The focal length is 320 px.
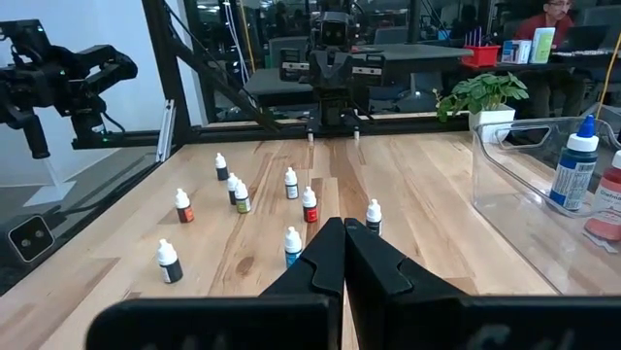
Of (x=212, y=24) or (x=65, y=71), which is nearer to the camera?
(x=65, y=71)

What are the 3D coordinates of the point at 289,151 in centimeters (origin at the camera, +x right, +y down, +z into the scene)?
(-5.8, -5.6, 68.7)

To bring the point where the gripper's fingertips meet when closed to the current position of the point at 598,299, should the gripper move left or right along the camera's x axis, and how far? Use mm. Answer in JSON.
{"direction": "right", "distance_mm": 21}

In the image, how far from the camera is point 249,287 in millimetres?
323

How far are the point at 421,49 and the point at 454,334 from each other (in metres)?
1.405

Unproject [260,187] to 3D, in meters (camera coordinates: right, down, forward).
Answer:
(-0.094, 0.017, 0.533)

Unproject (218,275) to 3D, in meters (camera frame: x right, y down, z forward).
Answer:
(-0.106, 0.106, 0.341)

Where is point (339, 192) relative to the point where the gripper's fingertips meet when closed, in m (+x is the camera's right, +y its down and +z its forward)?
(0.025, 0.005, 0.390)

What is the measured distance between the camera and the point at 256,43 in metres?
3.305

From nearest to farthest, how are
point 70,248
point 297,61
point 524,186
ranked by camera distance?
point 70,248, point 524,186, point 297,61

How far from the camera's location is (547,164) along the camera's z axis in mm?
539

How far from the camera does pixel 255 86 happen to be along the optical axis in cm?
114.0

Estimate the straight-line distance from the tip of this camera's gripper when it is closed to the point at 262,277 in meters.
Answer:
0.251

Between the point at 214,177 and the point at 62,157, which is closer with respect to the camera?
the point at 214,177

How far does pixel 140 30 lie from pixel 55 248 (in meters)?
3.121

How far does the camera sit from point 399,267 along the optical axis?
69 millimetres

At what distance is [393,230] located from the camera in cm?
39.7

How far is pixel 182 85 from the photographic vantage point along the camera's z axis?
2.438 feet

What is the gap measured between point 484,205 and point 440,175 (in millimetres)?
108

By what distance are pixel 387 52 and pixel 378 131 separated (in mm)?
637

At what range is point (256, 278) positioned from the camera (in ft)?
1.092

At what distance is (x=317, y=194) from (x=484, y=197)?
9.64 inches

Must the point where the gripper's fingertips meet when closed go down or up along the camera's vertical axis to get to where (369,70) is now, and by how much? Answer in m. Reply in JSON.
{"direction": "up", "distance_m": 0.200}

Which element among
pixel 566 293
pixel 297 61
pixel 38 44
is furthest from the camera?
pixel 38 44

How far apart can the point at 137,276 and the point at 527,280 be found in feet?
1.337

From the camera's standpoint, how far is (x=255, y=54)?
3358 millimetres

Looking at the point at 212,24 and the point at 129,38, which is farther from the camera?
the point at 212,24
